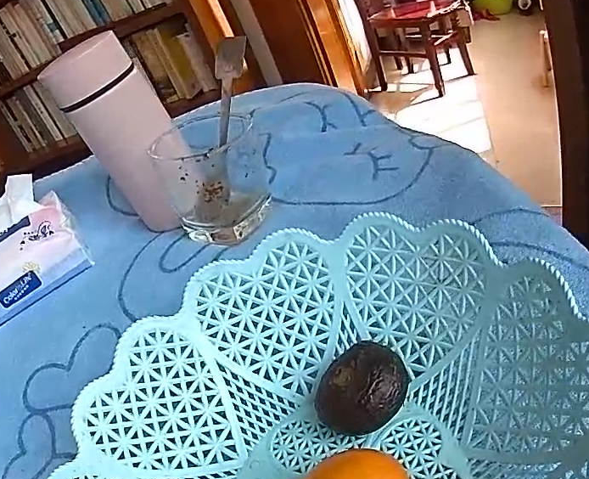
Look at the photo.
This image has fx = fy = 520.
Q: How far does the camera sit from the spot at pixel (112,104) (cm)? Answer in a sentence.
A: The spot at pixel (112,104) has a depth from the camera of 34.4 cm.
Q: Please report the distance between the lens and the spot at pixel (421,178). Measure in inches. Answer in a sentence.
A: The spot at pixel (421,178) has a depth from the camera of 13.4 in.
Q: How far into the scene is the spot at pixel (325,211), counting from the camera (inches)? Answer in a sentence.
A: The spot at pixel (325,211) lies at roughly 14.0 in from the camera.
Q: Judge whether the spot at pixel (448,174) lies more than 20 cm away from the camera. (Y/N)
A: Y
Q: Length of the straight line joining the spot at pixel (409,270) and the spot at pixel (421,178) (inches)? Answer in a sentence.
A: The spot at pixel (409,270) and the spot at pixel (421,178) are 5.2 in apart.
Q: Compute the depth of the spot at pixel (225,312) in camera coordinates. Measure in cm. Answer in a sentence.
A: In camera coordinates, the spot at pixel (225,312) has a depth of 24.2 cm.
